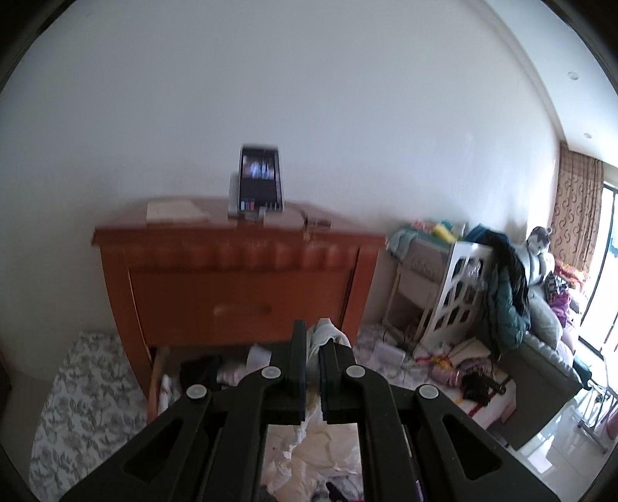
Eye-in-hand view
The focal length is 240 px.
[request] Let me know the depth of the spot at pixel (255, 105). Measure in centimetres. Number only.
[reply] 57.7
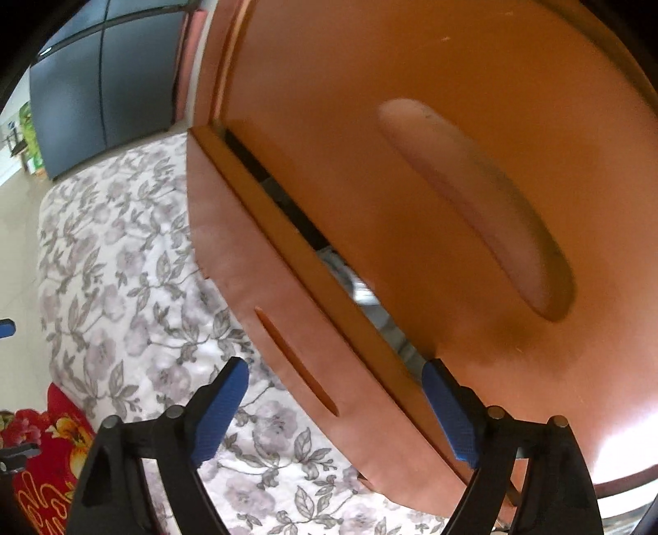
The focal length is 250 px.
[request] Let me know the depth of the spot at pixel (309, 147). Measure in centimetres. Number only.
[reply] 11.0
